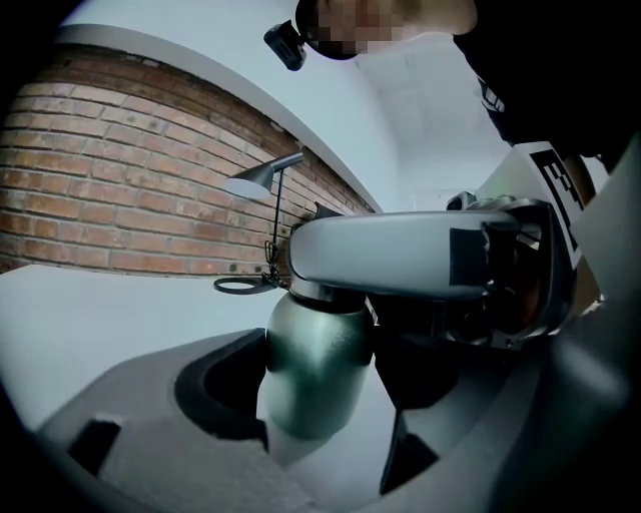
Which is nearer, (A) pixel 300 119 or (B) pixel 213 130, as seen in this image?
(B) pixel 213 130

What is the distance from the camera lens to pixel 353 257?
0.05m

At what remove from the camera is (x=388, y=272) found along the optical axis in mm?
47

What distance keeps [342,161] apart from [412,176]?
2.21 metres

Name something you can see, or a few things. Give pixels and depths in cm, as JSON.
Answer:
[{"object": "pale green travel cup", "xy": [315, 377], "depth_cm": 7.8}]

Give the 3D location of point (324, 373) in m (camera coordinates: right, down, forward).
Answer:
(0.001, 0.071, 0.078)

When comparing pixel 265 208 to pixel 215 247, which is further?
pixel 265 208

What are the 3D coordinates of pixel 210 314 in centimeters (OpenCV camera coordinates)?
(-20.5, 10.7, 23.3)

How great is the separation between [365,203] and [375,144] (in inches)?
22.63

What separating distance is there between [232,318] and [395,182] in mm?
2277

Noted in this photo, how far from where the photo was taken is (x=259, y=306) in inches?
12.42

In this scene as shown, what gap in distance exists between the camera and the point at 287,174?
66.0cm

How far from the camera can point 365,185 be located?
1.04 meters

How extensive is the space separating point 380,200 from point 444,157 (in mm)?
2039

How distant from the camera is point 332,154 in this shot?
720mm

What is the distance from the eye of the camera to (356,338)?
87 millimetres

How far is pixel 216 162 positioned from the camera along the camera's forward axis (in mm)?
408

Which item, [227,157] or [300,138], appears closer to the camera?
[227,157]
